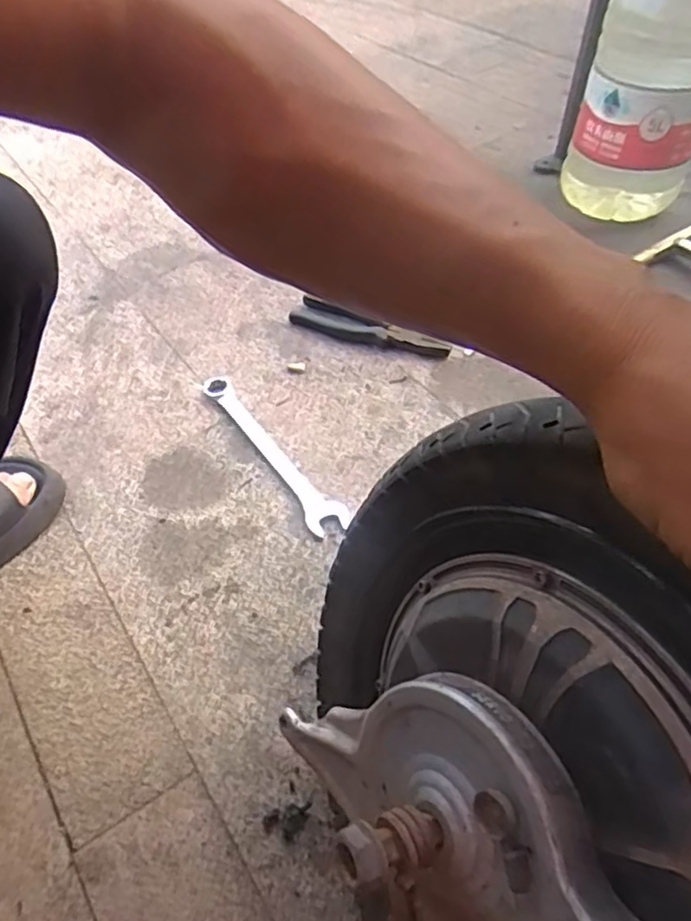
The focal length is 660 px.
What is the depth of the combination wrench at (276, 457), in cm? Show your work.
Edges: (205, 381), (342, 529)
Actual size parallel to the image plane ≈ 21.4 cm
Size in pixels = √((342 − 205)² + (529 − 381)²) = 202 px
Distance from the camera = focal length × actual size ÷ size in pixels = 660 × 21.4 ÷ 202 = 69.9 cm
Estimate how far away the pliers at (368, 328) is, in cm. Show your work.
Edges: (296, 307), (445, 358)
Actual size parallel to the image plane ≈ 18.8 cm
Size in pixels = √((445 − 296)² + (358 − 307)²) = 157 px
Distance from the camera = focal length × actual size ÷ size in pixels = 660 × 18.8 ÷ 157 = 79.0 cm
